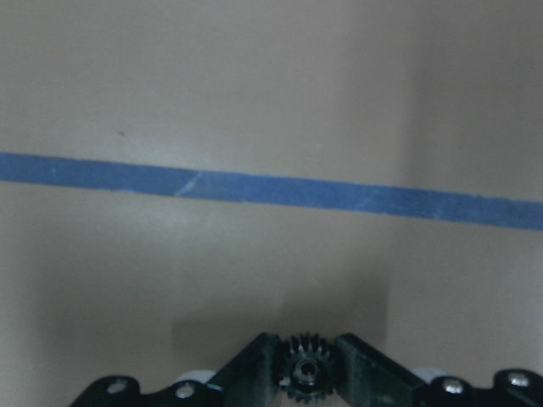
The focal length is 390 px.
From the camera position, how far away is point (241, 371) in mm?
111

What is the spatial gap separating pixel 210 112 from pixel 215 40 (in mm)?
24

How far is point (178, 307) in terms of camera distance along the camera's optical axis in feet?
0.475

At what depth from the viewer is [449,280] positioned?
142mm

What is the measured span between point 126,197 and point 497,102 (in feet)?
0.434

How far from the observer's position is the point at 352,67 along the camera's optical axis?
0.436ft

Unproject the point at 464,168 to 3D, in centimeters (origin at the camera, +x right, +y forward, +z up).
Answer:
(6.6, 13.7, 1.3)

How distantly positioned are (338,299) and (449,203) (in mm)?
52

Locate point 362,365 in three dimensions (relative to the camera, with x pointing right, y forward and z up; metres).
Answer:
(0.027, 0.118, -0.048)

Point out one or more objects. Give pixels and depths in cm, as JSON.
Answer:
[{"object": "bearing gear", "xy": [305, 373], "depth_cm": 13.8}]

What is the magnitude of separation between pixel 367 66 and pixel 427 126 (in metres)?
0.029

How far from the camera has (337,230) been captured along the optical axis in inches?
5.51

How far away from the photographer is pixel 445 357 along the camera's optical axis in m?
0.145

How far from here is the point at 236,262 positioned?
0.142m

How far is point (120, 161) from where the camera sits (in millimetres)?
138
